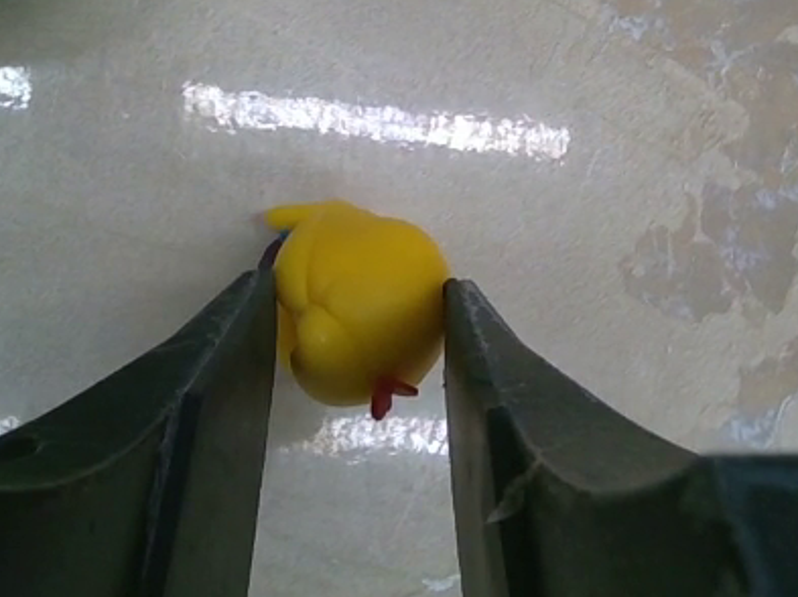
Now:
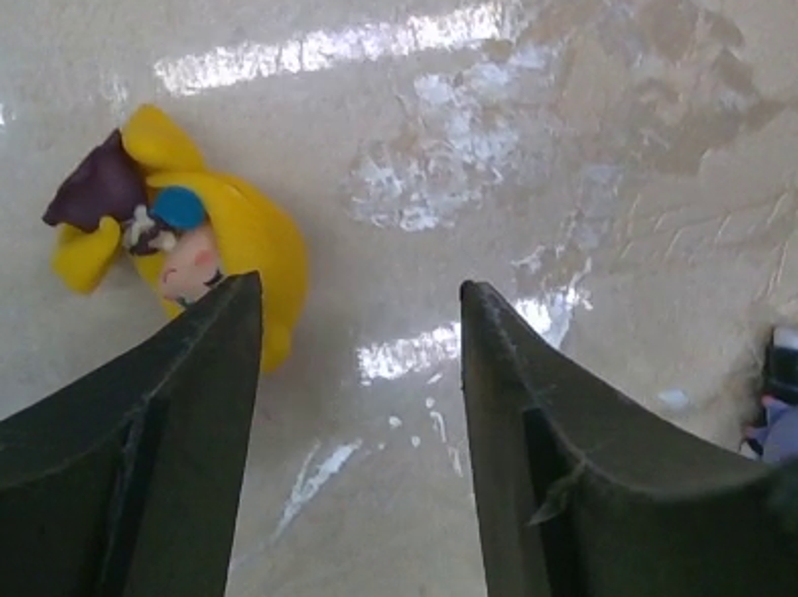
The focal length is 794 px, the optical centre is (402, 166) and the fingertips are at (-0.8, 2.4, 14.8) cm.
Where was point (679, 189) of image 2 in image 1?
out of view
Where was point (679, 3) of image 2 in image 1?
out of view
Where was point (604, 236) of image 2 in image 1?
out of view
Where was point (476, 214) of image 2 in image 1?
[723, 315]
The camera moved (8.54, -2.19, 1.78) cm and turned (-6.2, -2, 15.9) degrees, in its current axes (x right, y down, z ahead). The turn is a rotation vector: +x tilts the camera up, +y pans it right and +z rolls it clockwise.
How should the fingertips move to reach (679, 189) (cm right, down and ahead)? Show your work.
Same point in image 1: out of view, so can't triangulate
Estimated depth: about 22.3 cm
Right of the camera = (x - centre x) * depth / focal length = (679 - 402) * 22.3 / 794 = 7.8 cm
Down from the camera = (y - centre y) * depth / focal length = (189 - 166) * 22.3 / 794 = 0.6 cm
From the fingertips = (right, down, depth) - fingertips = (7.8, 0.6, 22.3) - (-0.8, 2.4, 14.8) = (8.6, -1.8, 7.5) cm
Between the fingers? no
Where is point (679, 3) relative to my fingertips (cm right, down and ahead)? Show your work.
Same point in image 1: out of view, so can't triangulate
Estimated depth: about 22.4 cm
Right of the camera = (x - centre x) * depth / focal length = (679 - 402) * 22.4 / 794 = 7.8 cm
Down from the camera = (y - centre y) * depth / focal length = (3 - 166) * 22.4 / 794 = -4.6 cm
From the fingertips = (right, down, depth) - fingertips = (7.8, -4.6, 22.4) - (-0.8, 2.4, 14.8) = (8.6, -7.0, 7.6) cm
Between the fingers? no
